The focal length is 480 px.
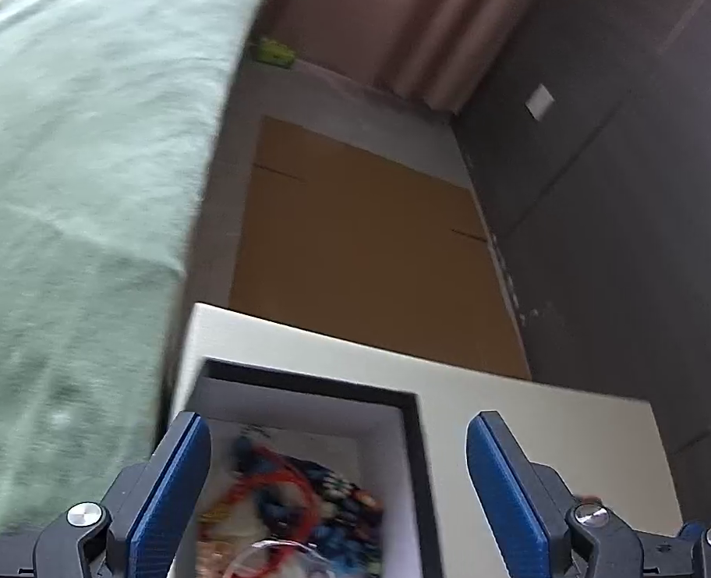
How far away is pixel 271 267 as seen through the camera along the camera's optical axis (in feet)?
3.011

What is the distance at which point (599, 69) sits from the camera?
103.1 cm

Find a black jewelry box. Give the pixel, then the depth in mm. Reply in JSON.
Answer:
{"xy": [415, 501], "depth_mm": 199}

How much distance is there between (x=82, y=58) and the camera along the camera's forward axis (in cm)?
36.7

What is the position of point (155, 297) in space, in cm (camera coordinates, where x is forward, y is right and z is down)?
(26.3, -11.6, 0.5)

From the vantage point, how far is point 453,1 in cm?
129.4

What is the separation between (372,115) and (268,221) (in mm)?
698

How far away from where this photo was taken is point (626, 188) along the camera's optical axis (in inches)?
35.87

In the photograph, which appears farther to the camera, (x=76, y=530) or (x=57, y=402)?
(x=57, y=402)

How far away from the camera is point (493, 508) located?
96 mm

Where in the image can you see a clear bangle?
[286,555]

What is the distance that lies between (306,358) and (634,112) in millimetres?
1020

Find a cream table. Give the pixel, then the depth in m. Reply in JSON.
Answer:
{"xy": [551, 430], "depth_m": 0.338}

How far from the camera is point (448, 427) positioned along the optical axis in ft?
0.981

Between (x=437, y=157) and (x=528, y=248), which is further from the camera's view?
(x=437, y=157)

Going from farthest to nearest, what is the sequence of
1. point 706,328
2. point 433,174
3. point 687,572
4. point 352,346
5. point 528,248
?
1. point 433,174
2. point 528,248
3. point 706,328
4. point 352,346
5. point 687,572

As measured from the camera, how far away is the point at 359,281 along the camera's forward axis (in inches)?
39.34

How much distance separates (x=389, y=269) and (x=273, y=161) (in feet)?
1.261

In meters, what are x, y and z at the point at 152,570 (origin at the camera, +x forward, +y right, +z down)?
(0.069, -0.036, 0.050)

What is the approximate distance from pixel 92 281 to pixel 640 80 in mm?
1150
